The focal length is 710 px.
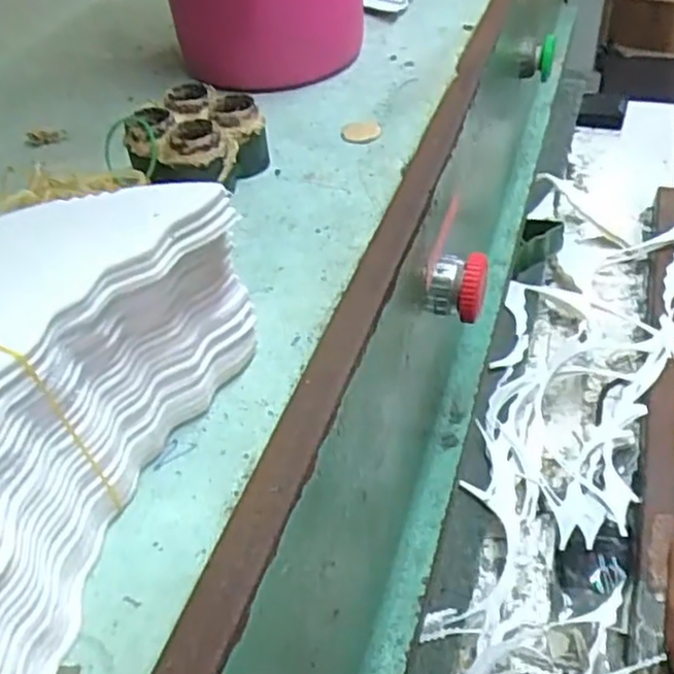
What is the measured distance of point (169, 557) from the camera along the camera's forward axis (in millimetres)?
204

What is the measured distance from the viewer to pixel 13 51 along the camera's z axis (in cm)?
54.0

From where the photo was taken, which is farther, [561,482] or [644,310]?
[644,310]

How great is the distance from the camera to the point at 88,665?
18.2 cm

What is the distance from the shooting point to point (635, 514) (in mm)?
552

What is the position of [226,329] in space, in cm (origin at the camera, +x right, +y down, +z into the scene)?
(-3.7, -0.3, 23.7)

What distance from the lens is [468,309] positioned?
0.397 meters

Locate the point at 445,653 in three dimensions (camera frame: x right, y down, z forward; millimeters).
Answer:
(71, 208, 468)

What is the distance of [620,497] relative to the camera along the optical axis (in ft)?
1.813

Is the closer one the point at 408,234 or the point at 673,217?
the point at 408,234

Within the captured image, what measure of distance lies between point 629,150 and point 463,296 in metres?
0.717

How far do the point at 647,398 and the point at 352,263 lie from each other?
1.355 feet

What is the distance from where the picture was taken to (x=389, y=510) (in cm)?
42.8

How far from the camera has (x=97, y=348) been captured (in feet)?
0.637

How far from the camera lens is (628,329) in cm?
70.0

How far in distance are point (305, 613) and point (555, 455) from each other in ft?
1.000

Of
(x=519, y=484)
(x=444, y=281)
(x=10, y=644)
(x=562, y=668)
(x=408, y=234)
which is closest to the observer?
(x=10, y=644)

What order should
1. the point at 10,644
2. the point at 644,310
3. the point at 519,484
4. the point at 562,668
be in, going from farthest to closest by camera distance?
the point at 644,310 → the point at 519,484 → the point at 562,668 → the point at 10,644

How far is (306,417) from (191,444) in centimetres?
3.9

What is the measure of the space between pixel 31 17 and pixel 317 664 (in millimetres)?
549

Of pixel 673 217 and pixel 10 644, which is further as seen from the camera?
pixel 673 217

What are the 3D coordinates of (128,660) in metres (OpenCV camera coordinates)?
(-0.053, 0.083, 0.182)

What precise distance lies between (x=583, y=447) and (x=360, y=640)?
0.990ft
